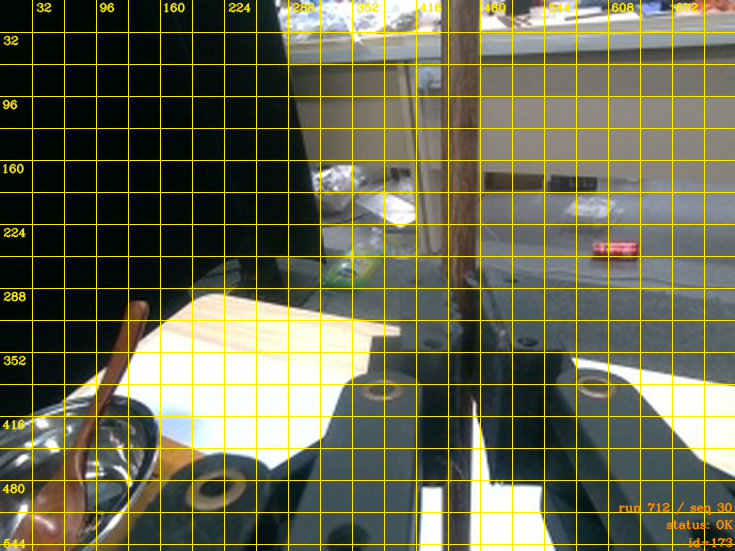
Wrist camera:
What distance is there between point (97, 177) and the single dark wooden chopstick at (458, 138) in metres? Approx. 1.43 meters.
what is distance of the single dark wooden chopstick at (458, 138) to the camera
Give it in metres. Approx. 0.09 meters.
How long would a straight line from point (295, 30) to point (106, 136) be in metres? Approx. 0.70 meters.
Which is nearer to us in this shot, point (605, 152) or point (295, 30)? Point (605, 152).
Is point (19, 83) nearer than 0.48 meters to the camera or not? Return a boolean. False
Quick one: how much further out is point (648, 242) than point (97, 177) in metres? Approx. 0.35 meters.
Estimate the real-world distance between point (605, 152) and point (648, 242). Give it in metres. Approx. 0.50 meters.
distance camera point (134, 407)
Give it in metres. Approx. 0.33 meters.
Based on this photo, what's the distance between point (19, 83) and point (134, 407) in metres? Approx. 1.12 meters.
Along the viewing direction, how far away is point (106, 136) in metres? Approx. 1.32 meters.
